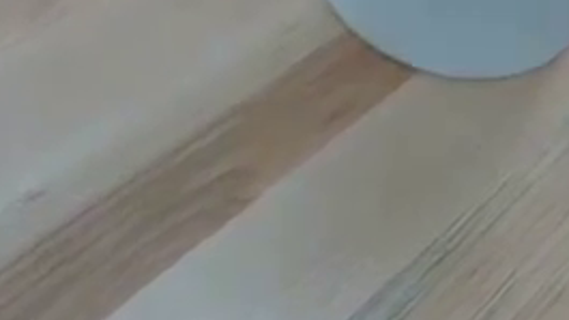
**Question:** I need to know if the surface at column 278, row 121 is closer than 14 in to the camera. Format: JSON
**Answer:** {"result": true}

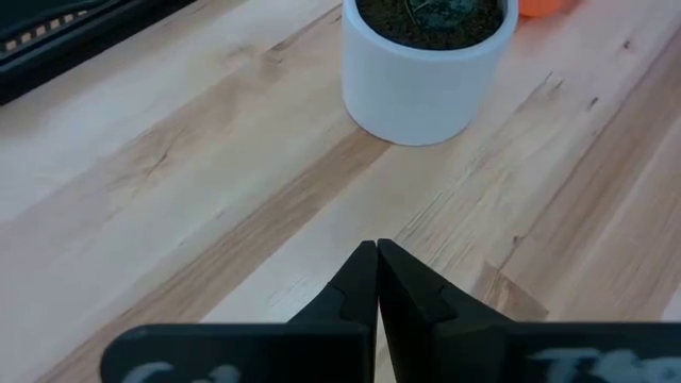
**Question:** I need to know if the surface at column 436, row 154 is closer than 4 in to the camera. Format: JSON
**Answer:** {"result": false}

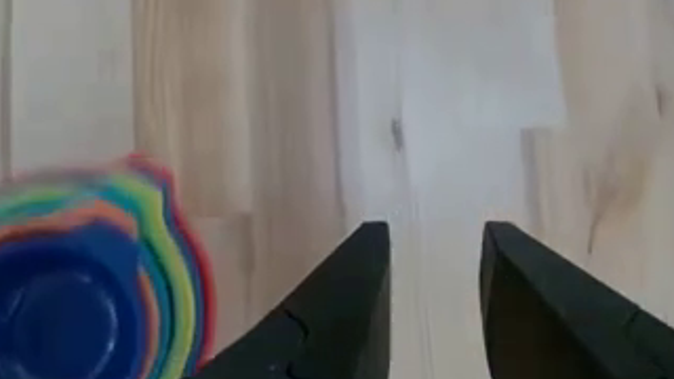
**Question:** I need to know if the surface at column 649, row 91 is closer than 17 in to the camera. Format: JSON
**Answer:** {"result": true}

